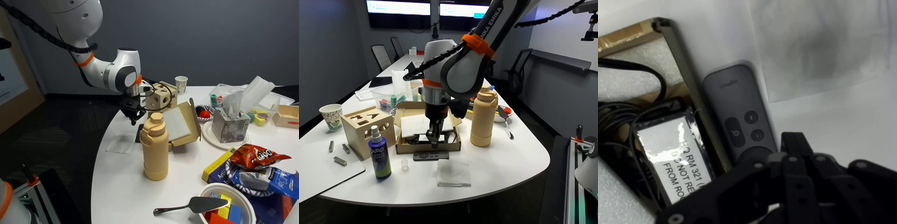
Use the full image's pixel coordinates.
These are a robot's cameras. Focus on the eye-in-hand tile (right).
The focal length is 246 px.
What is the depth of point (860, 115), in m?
0.24
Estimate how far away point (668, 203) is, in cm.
20.1
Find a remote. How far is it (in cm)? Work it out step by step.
Position in the image: (741, 107)
Edge pixels: (719, 121), (765, 107)
Span in the image = sqrt((765 - 719)^2 + (121 - 107)^2) = 48 px
Actual span ≈ 4.4 cm
Depth = focal length * actual span / span in the image = 246 * 4.4 / 48 = 22.6 cm
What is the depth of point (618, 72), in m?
0.20
